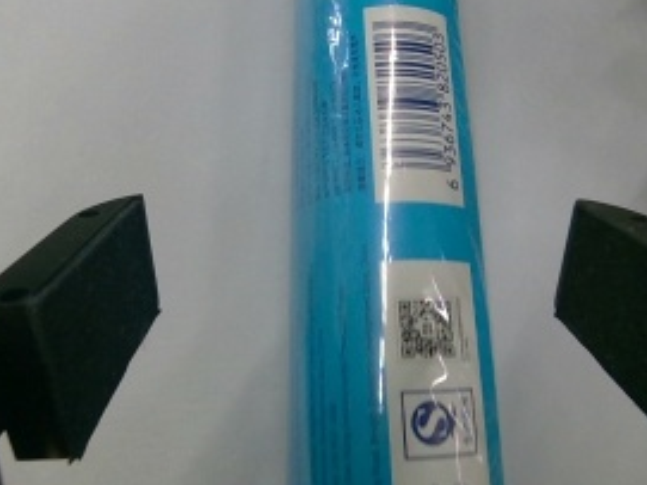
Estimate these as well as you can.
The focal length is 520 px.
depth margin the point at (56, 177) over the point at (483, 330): 2.3 in.
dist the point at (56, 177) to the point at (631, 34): 9.6 in.
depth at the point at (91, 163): 7.7 in.
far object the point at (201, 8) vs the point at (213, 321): The point at (201, 8).
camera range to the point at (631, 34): 8.7 in.
